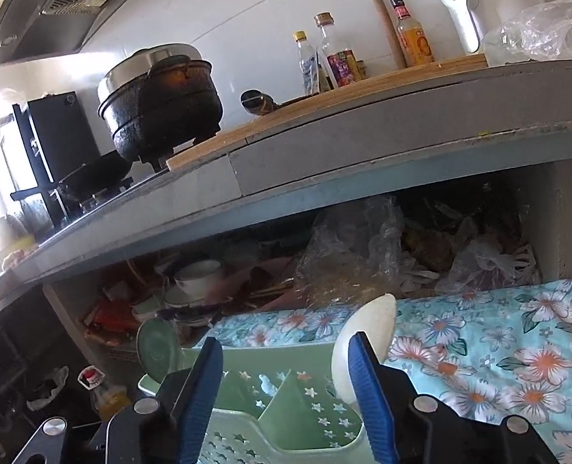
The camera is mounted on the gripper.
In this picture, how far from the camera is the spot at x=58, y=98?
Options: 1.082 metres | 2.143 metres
1.082 metres

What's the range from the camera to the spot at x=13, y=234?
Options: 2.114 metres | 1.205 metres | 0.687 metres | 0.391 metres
1.205 metres

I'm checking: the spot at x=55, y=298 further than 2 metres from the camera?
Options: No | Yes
No

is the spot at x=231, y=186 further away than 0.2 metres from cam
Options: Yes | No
Yes

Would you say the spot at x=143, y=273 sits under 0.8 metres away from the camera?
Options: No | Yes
No

